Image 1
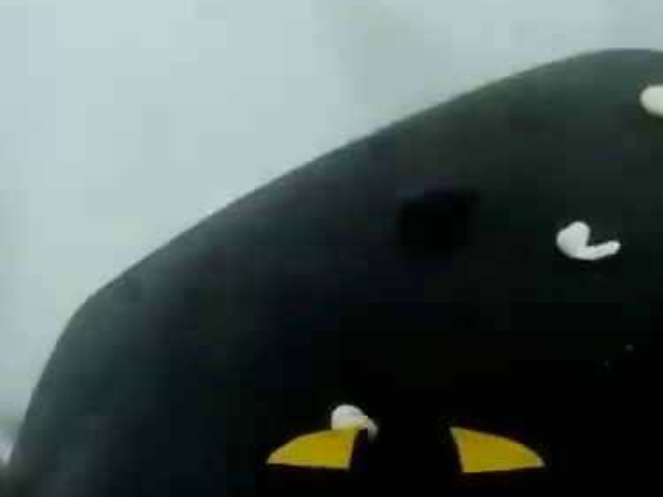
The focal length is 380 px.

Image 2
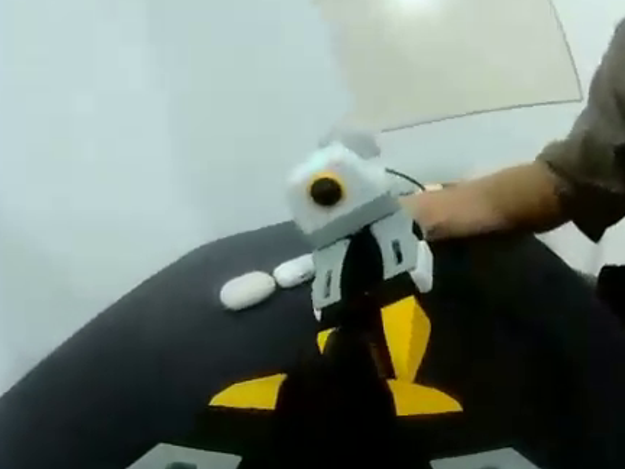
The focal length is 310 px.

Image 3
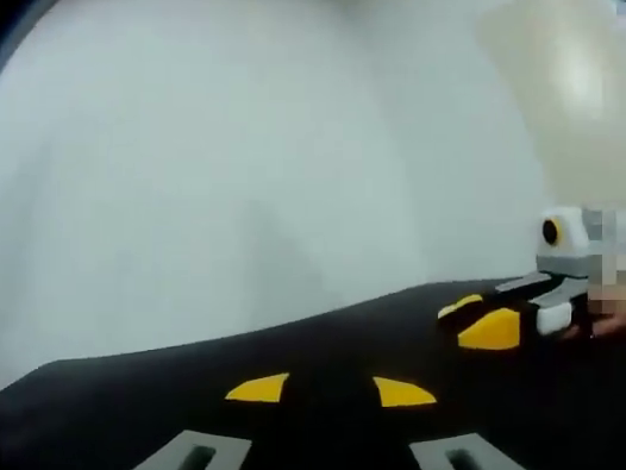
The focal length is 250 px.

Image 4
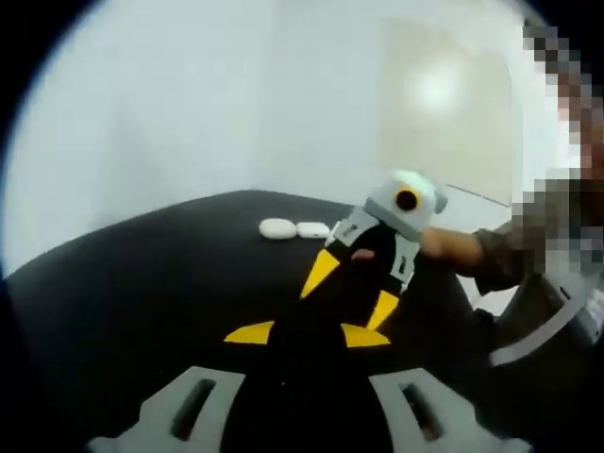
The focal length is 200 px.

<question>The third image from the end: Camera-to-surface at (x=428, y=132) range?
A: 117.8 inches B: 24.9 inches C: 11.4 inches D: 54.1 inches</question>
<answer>B</answer>
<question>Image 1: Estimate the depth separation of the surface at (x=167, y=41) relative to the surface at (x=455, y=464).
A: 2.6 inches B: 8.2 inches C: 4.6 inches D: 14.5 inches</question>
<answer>D</answer>
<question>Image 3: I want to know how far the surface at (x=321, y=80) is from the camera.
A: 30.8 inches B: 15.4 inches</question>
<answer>A</answer>
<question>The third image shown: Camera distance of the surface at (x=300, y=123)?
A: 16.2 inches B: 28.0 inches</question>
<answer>B</answer>
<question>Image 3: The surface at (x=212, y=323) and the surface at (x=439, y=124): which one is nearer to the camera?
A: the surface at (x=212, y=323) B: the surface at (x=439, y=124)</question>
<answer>A</answer>
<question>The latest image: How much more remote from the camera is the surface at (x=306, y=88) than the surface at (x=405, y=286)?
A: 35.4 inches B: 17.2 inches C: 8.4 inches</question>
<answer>B</answer>
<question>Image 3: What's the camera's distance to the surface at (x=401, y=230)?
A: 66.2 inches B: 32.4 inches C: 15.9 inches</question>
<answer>B</answer>
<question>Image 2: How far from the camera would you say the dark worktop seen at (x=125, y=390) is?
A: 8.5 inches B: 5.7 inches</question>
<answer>A</answer>
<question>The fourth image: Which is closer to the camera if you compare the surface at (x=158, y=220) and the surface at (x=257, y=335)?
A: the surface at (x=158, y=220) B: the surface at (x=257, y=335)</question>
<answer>B</answer>
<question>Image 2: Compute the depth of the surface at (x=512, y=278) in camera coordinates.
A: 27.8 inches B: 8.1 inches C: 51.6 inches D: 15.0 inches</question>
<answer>B</answer>
